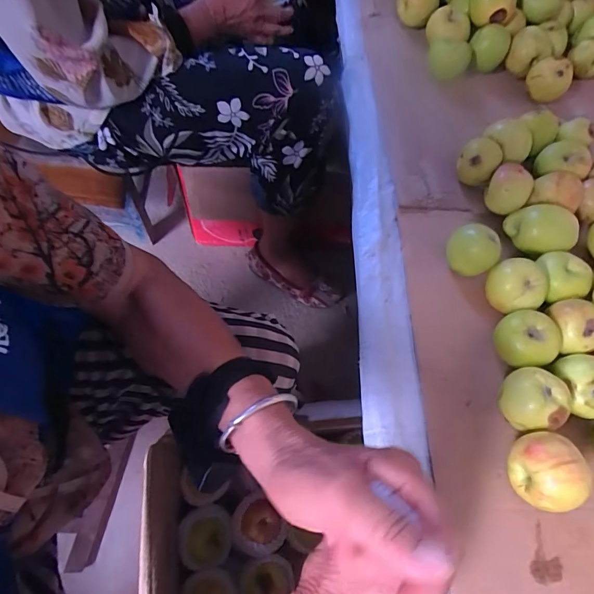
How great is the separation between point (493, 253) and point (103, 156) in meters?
0.60

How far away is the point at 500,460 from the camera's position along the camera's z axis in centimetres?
40.5

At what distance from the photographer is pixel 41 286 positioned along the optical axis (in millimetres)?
278

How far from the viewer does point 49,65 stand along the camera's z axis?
495 millimetres

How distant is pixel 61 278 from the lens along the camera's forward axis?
0.28m

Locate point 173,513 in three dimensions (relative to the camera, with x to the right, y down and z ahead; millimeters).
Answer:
(-192, 338, 639)

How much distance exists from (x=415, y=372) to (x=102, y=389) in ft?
1.04

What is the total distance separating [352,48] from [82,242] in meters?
0.60

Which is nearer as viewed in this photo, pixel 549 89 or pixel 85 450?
pixel 85 450

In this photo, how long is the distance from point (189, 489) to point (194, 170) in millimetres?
548

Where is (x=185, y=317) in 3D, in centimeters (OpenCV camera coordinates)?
(-8.9, 1.6, 32.7)

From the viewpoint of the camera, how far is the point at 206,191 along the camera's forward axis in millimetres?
788

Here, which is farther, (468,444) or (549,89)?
(549,89)

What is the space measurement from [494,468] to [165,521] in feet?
1.63

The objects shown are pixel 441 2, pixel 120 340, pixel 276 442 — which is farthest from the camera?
pixel 441 2

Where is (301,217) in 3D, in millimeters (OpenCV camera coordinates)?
(9, -149, 766)

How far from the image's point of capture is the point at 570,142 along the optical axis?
558 millimetres

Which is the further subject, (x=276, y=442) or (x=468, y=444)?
(x=468, y=444)

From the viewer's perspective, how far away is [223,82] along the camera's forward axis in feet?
1.92

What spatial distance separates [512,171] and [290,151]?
1.019 feet

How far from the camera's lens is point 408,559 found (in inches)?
7.40

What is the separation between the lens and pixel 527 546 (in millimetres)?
377

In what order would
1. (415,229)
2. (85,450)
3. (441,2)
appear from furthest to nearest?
(441,2)
(415,229)
(85,450)
